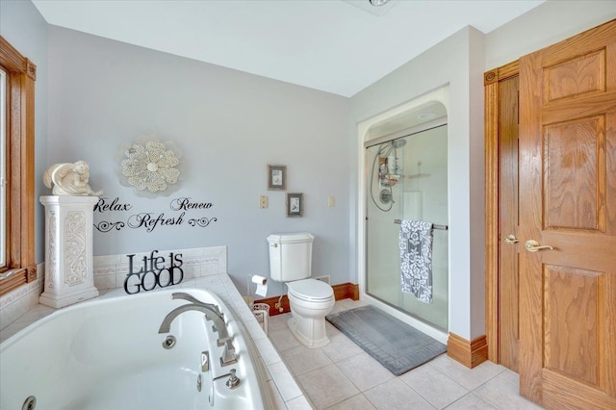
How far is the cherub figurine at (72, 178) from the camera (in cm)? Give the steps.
Edges: (43, 174), (102, 193)
Actual span ≈ 38.7 cm
Span in the image = √((102 − 43)² + (193 − 174)²) = 62 px
Focal length ≈ 250 px
Depth = focal length × actual span / span in the image = 250 × 38.7 / 62 = 156.0 cm
